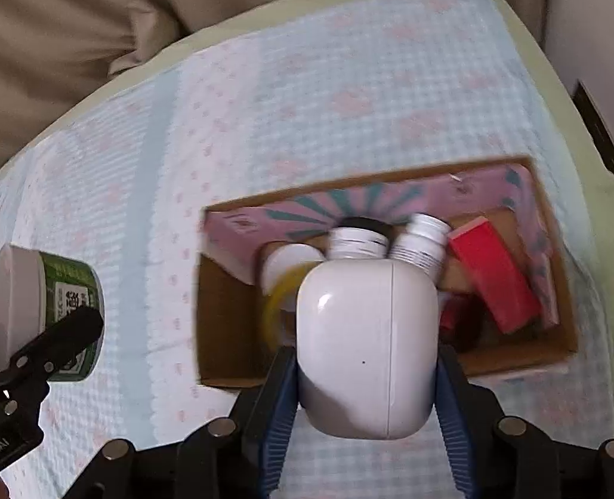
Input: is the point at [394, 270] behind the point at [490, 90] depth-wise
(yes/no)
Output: No.
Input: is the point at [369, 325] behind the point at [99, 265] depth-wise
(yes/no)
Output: No.
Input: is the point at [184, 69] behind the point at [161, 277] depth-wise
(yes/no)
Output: Yes.
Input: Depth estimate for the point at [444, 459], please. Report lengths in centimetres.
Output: 28.0
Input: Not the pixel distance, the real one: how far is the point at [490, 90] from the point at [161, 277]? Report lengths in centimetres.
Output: 49.7
